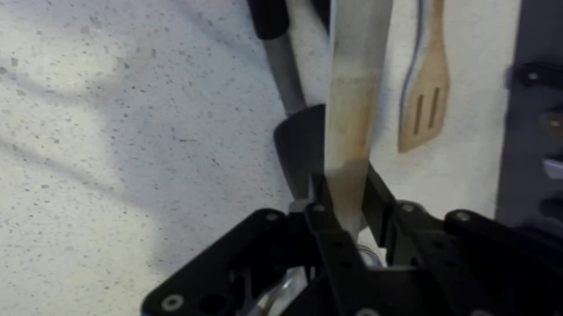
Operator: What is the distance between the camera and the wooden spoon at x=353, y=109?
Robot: The wooden spoon at x=353, y=109 sits about 14.3 cm away.
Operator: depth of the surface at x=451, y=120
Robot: The camera is 38.6 cm from the surface at x=451, y=120.
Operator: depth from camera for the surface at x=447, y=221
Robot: The depth is 12.0 cm.
